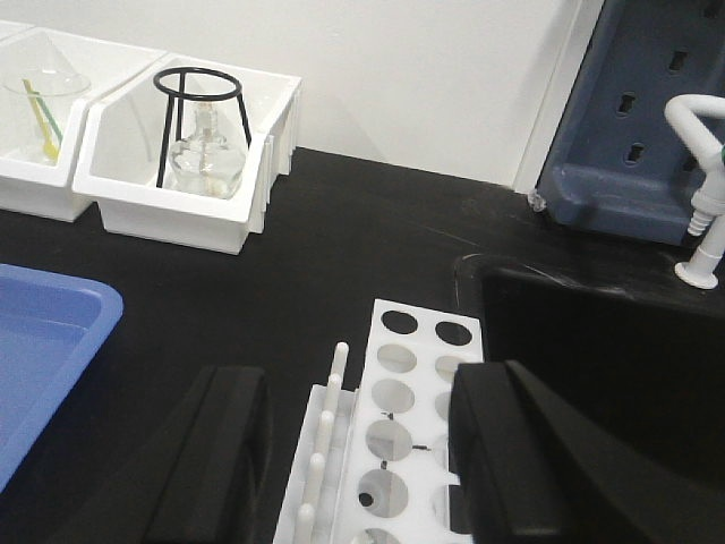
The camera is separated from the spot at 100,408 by 37.8cm.
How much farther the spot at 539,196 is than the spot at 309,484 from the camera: 42.3cm.
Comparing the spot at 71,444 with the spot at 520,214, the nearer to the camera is the spot at 71,444.
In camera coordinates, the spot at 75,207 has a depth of 53.4cm.
